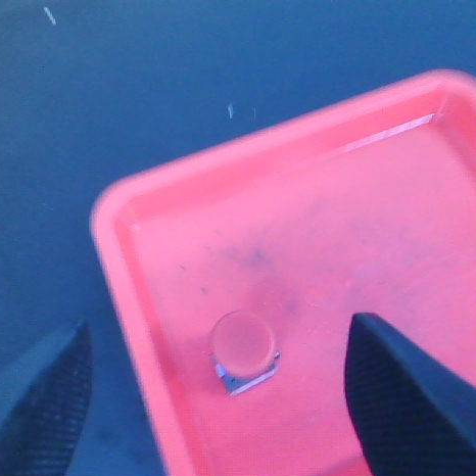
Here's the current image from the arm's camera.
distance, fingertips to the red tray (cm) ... 33.1
